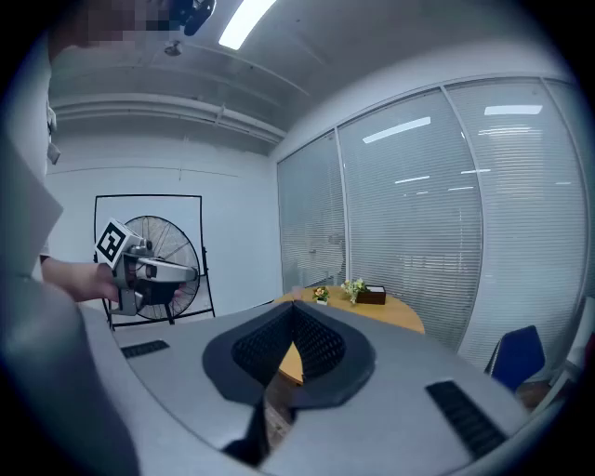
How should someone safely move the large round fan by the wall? Switch it off and let the blades stop before lifting it by its frame.
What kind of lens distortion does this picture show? Wide-angle fisheye distortion
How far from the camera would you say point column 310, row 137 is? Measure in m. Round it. 1.6 m
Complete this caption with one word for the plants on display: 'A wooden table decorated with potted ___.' Flowers
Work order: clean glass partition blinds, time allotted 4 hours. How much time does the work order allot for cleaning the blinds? 4 hours
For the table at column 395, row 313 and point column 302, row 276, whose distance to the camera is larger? point column 302, row 276
